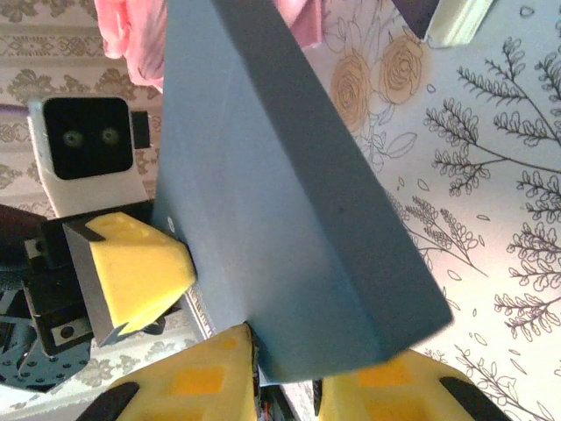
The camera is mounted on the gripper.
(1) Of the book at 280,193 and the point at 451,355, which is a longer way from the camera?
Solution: point at 451,355
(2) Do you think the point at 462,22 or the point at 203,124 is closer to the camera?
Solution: point at 203,124
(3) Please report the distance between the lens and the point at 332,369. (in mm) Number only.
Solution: 57
